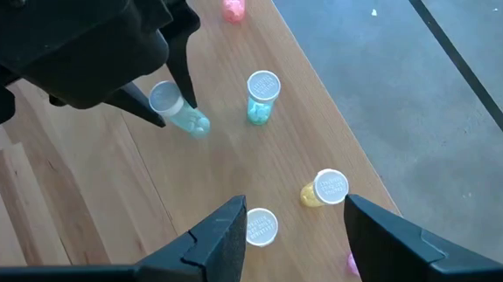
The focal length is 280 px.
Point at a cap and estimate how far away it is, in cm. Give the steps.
Position in the image: (262, 221)
Opposite edges: (262, 208), (262, 246)
Size in pixels = 246 − 208 = 38 px
Real size ≈ 2.6 cm
Depth = focal length × real size / size in pixels = 280 × 2.6 / 38 = 19.2 cm
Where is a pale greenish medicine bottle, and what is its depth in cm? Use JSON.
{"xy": [169, 104], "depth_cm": 22.7}
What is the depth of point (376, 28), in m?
1.547
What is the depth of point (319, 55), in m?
1.463
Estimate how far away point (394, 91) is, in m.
1.462
